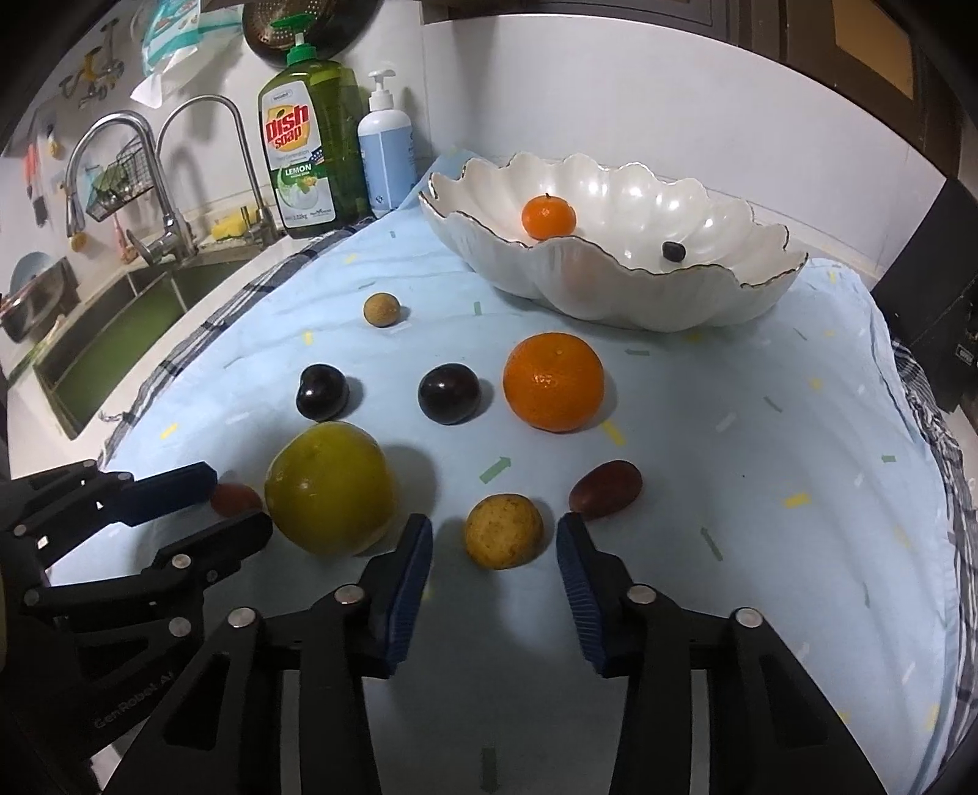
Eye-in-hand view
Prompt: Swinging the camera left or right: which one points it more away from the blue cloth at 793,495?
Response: Left.

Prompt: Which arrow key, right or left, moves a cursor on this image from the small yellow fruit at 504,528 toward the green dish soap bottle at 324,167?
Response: Left.

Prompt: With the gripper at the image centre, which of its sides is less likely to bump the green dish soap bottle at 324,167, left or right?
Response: Right.

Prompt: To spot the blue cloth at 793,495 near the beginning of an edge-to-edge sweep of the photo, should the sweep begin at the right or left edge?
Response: Right.

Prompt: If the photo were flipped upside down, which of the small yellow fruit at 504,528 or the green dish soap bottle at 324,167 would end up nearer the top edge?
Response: The small yellow fruit.

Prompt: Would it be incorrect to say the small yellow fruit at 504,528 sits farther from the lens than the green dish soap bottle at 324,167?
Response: Yes.

